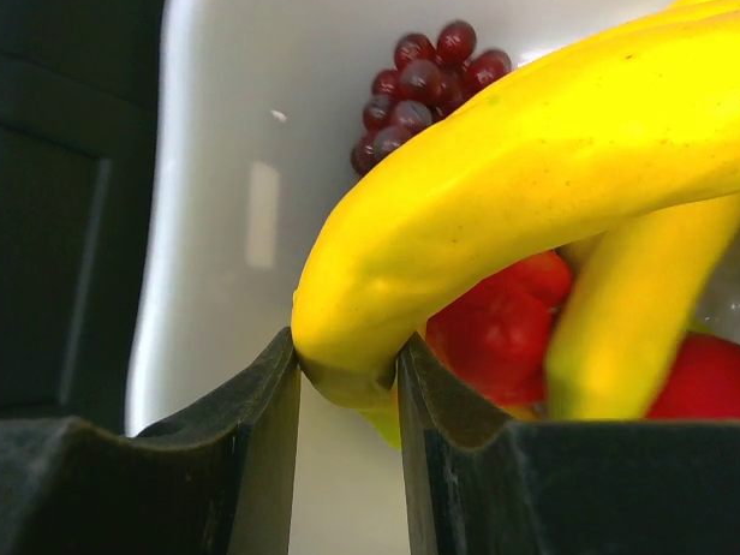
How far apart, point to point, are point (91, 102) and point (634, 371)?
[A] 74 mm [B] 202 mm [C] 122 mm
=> [B] 202 mm
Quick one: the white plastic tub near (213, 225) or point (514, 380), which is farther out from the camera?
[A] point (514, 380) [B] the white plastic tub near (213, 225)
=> [B] the white plastic tub near (213, 225)
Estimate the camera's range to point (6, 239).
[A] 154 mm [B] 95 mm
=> [A] 154 mm
